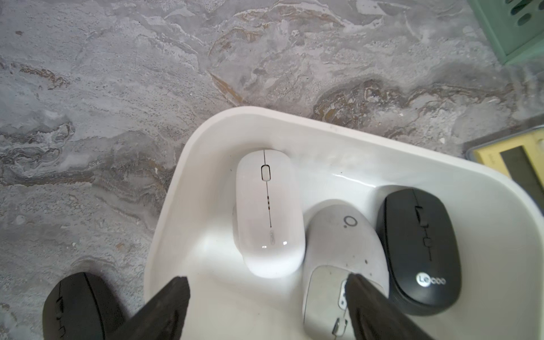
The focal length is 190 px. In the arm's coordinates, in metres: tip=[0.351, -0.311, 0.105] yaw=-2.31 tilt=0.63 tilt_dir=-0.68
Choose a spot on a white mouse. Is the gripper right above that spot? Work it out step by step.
White mouse: at (269, 210)
Going straight down, the gripper lands at: (270, 254)
Offset right in the picture ≈ -0.001 m
Offset up in the picture ≈ 0.031 m
Picture right, in the arm's axes = (cos(yaw), sin(yaw)) = (cos(-2.31), sin(-2.31)) = (-0.674, -0.739)
Picture up, in the arm's axes = (-sin(yaw), cos(yaw)) = (0.739, -0.674)
Move = offset right × picture right + offset up × picture up = -0.001 × (-0.674, -0.739) + 0.031 × (0.739, -0.674) = (0.024, -0.020) m
Goal = tip + move = (0.351, -0.311) + (0.024, -0.020) = (0.375, -0.331) m
Length of the move = √(0.024² + (-0.020)²) = 0.031 m
Lined up (within 0.02 m)? 0.031 ≥ 0.02, so no
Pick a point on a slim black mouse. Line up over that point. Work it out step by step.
Slim black mouse: at (416, 234)
Going straight down, the gripper lands at: (270, 254)
Offset right in the picture ≈ 0.117 m
Offset up in the picture ≈ 0.014 m
Picture right, in the arm's axes = (cos(yaw), sin(yaw)) = (cos(-2.31), sin(-2.31)) = (-0.674, -0.739)
Picture up, in the arm's axes = (-sin(yaw), cos(yaw)) = (0.739, -0.674)
Move = offset right × picture right + offset up × picture up = 0.117 × (-0.674, -0.739) + 0.014 × (0.739, -0.674) = (-0.069, -0.096) m
Goal = tip + move = (0.351, -0.311) + (-0.069, -0.096) = (0.282, -0.407) m
Length of the move = √((-0.069)² + (-0.096)²) = 0.118 m
Already lined up (within 0.02 m)? 0.118 ≥ 0.02, so no
